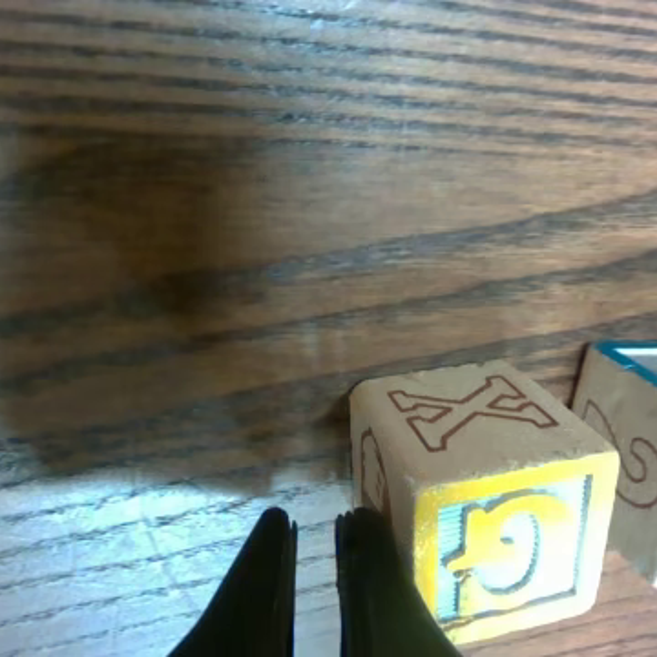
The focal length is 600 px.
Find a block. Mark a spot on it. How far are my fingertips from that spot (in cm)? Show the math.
Where the fingertips would meet: pixel (306, 540), depth ≈ 9.5 cm
Block: pixel (486, 471), depth ≈ 7.8 cm
Ahead = object depth − fingertip depth = 7.8 − 9.5 = -1.7 cm
Right of the fingertips ≈ 2.4 cm
Down from the fingertips ≈ -1.5 cm
Distance = √(ahead² + right² + down²) = √((-1.7)² + 2.4² + (-1.5)²) = 3.3 cm
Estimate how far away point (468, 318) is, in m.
0.101
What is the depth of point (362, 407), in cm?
9.6
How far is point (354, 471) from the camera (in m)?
0.103
